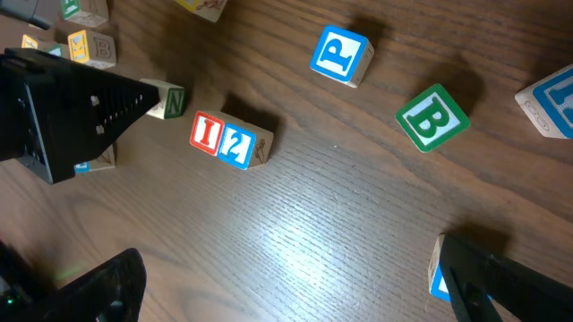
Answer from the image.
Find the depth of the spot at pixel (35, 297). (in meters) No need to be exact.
Around 0.44 m
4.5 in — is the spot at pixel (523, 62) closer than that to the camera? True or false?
False
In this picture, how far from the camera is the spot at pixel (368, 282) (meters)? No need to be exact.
Around 0.22 m
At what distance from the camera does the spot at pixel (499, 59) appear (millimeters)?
Around 173 mm
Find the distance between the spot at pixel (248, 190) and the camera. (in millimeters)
Around 260 mm
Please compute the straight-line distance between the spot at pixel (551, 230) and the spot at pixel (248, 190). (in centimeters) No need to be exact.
Around 21 cm
